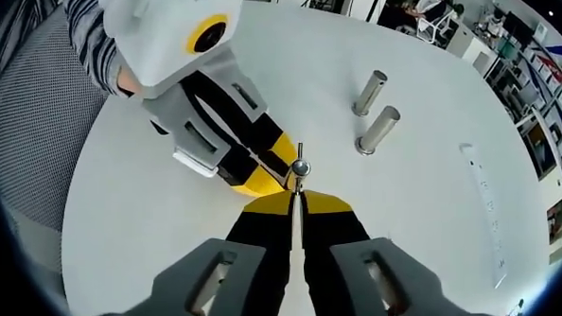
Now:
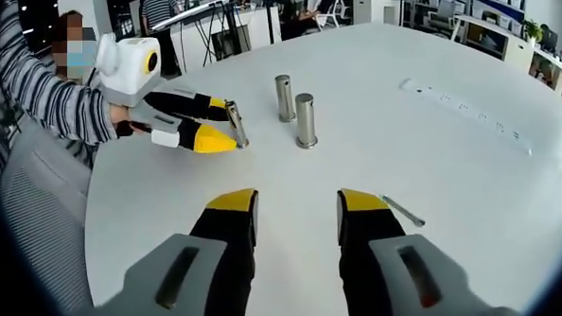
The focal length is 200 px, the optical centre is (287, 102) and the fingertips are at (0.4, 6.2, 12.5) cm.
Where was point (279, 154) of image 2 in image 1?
[334, 143]
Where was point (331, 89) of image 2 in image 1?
[409, 108]
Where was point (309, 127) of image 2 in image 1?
[377, 139]
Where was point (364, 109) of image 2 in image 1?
[425, 148]
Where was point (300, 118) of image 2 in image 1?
[375, 127]
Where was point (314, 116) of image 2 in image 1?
[387, 133]
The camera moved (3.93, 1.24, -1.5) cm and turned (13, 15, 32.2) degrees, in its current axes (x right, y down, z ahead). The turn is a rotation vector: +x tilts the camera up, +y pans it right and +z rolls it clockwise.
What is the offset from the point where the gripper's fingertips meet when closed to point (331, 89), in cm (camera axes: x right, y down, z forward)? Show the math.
Match in image 1: (409, 108)
Lens distortion: too large to triangulate
Depth ~ 35.3 cm
Right of the camera ~ 8.0 cm
Down from the camera ~ -2.4 cm
From the fingertips = (right, down, depth) - fingertips = (8.0, -2.4, 35.3) - (0.4, 6.2, 12.5) = (7.6, -8.6, 22.8) cm
Between the fingers? no
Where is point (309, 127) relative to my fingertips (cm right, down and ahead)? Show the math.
Match in image 1: (377, 139)
Lens distortion: too large to triangulate
Depth ~ 22.5 cm
Right of the camera = (x - centre x) * depth / focal length = (309 - 287) * 22.5 / 200 = 2.5 cm
Down from the camera = (y - centre y) * depth / focal length = (127 - 102) * 22.5 / 200 = 2.8 cm
From the fingertips = (right, down, depth) - fingertips = (2.5, 2.8, 22.5) - (0.4, 6.2, 12.5) = (2.1, -3.4, 10.0) cm
Between the fingers? no
